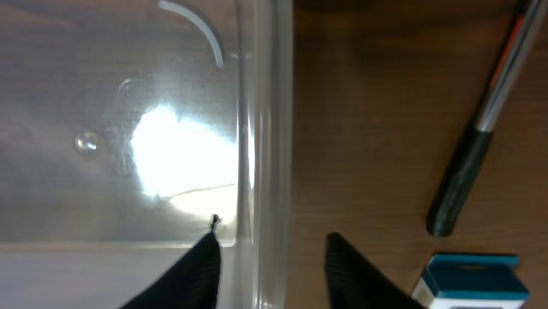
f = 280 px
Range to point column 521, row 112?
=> 165 millimeters
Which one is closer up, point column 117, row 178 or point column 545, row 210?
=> point column 117, row 178
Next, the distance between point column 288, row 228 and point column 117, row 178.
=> 115 millimeters
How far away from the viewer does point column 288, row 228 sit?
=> 194 millimeters
